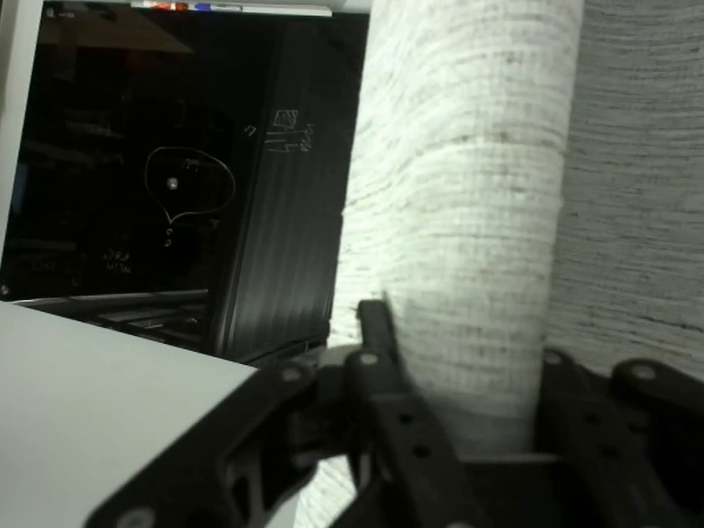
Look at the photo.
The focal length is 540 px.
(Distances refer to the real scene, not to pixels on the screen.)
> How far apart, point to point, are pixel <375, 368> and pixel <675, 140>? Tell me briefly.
Best guess: 0.166m.
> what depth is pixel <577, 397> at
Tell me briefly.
Looks like 0.107m.
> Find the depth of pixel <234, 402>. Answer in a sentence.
The camera is 0.108m from pixel <234, 402>.
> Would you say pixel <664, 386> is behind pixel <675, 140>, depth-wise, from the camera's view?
no
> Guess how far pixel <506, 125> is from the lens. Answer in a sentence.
The depth is 0.128m.
